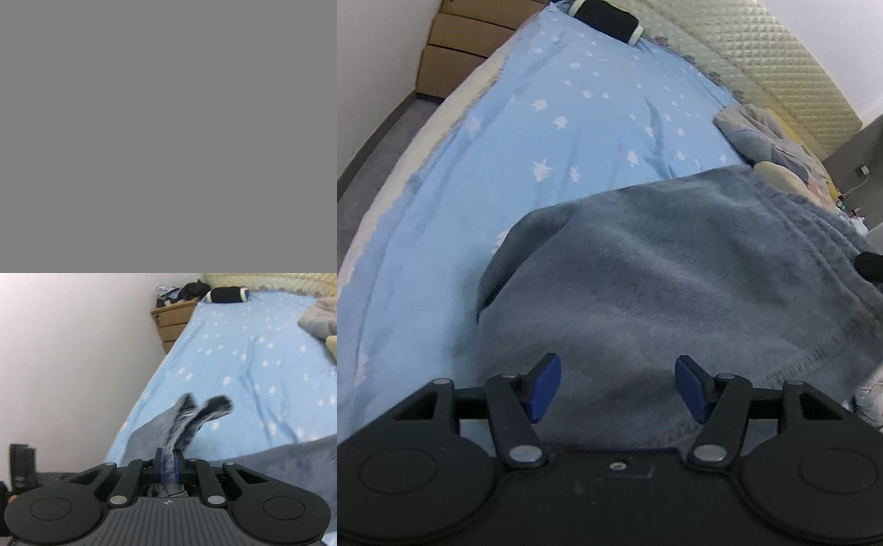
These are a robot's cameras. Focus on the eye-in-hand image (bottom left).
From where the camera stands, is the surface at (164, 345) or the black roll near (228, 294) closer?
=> black roll near (228, 294)
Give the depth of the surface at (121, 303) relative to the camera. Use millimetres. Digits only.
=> 929
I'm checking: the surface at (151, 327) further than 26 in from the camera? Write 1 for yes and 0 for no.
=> 1
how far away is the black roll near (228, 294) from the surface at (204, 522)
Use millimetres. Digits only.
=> 1235
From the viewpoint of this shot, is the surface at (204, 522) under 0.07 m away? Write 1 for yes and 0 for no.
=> 1
